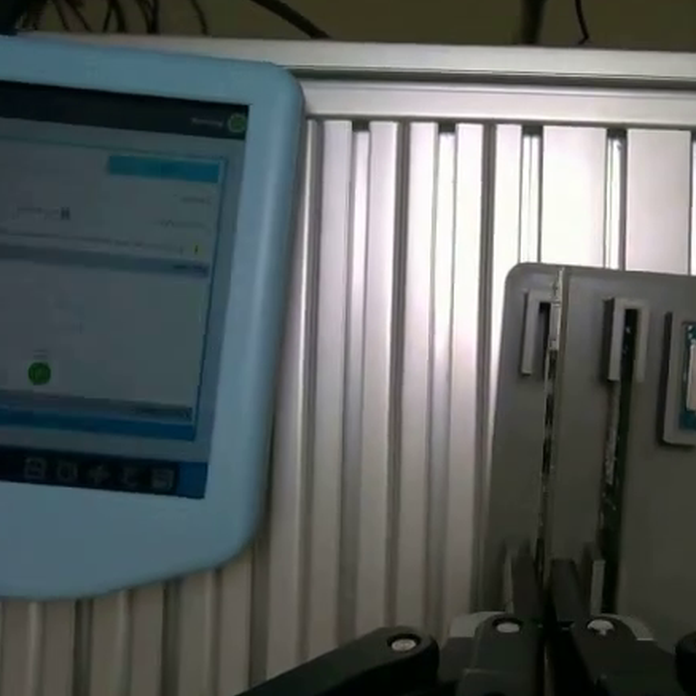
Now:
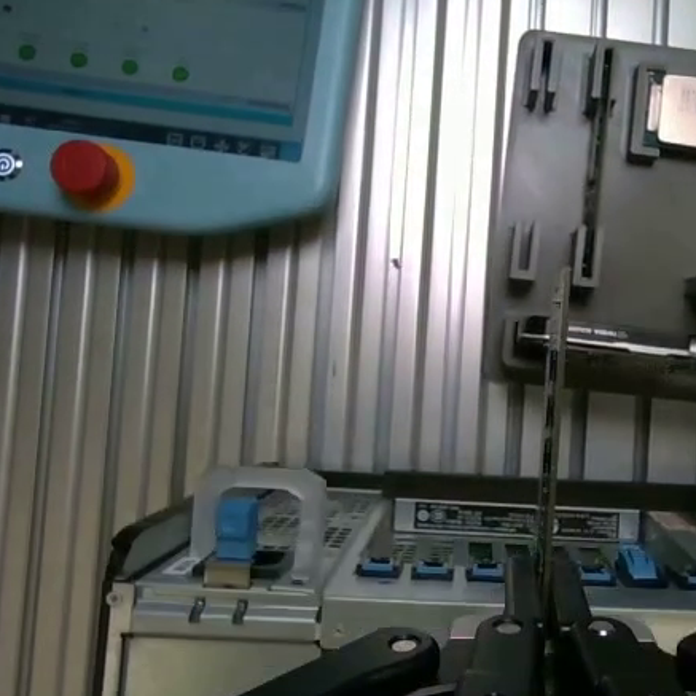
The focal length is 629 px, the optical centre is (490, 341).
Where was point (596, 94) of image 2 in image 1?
[614, 375]
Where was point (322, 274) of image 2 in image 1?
[254, 602]
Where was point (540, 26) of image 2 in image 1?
[535, 251]
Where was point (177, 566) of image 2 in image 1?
out of view
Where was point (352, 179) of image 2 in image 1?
[289, 472]
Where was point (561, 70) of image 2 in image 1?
[565, 323]
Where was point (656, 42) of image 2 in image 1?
[694, 266]
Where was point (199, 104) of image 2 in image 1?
[68, 415]
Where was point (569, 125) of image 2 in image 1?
[578, 395]
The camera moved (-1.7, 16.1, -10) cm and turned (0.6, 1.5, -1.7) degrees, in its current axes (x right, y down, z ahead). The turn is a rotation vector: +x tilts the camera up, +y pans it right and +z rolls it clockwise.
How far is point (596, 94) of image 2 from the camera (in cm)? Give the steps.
Same point in image 1: (614, 375)
Lens distortion: small
Corrected for the turn = (614, 375) rotated by (-0.6, -1.5, 1.7) degrees = (596, 385)
Parallax in y = 385 - 94 = 291 px
Pixels from centre = 385 - 341 = 44 px
Depth = (focal length * move down - pixels from centre * move ahead) / parallax = (629 * 16.1 - 44 * (-10)) / 291 = (10126.9 - (-440)) / 291 = 10566.9 / 291 = 36.3 cm
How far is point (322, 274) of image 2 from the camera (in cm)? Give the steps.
Same point in image 1: (254, 602)
Lens distortion: small
Corrected for the turn = (254, 602) rotated by (-0.6, -1.5, 1.7) degrees = (226, 605)
Parallax in y = 605 - 274 = 331 px
Pixels from centre = 605 - 341 = 264 px
Depth = (focal length * move down - pixels from centre * move ahead) / parallax = (629 * 16.1 - 264 * (-10)) / 331 = (10126.9 - (-2640)) / 331 = 12766.9 / 331 = 38.6 cm
